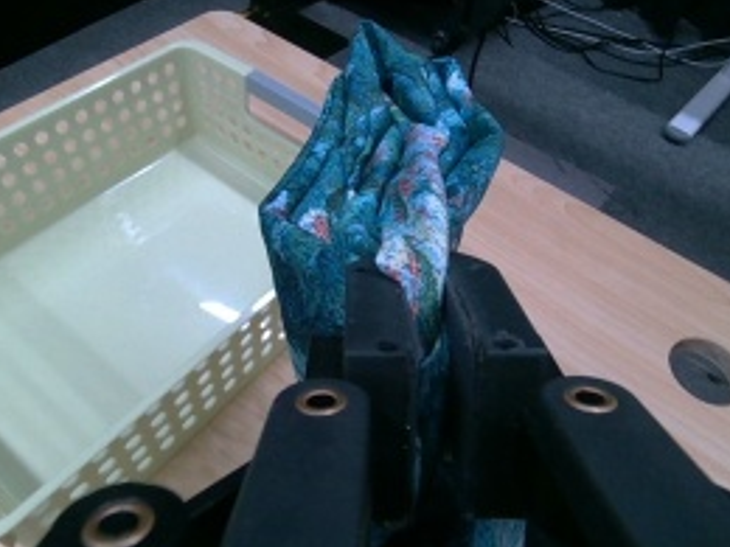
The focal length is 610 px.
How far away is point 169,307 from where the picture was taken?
0.397 meters

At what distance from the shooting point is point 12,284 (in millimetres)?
395

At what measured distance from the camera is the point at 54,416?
1.140 ft

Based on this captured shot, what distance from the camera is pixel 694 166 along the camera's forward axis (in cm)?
153.3

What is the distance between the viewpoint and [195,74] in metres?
0.446

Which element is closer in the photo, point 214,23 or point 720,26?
point 214,23

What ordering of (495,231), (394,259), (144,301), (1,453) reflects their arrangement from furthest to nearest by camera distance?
(495,231) > (144,301) > (1,453) > (394,259)

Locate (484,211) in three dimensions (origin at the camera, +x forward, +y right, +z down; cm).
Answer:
(47.2, 9.2, -4.8)

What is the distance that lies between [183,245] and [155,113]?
10.5cm

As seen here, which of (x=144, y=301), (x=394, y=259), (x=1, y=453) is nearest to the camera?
(x=394, y=259)

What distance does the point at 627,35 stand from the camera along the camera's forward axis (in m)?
1.865

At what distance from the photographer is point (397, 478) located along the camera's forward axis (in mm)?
74

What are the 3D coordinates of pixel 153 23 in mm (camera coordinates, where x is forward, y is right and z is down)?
(1673, -591, -698)

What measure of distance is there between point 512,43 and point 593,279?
1564 millimetres

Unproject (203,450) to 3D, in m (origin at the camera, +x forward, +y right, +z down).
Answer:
(0.342, -0.090, 0.099)

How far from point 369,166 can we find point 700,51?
2072 mm

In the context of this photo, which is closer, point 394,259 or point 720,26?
point 394,259

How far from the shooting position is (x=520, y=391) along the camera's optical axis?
0.245 feet

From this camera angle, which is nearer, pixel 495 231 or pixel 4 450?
pixel 4 450

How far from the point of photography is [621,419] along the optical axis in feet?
0.210

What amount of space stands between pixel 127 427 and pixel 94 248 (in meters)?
0.196

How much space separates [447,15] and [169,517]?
1.757m

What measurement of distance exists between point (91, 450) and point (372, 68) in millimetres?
201
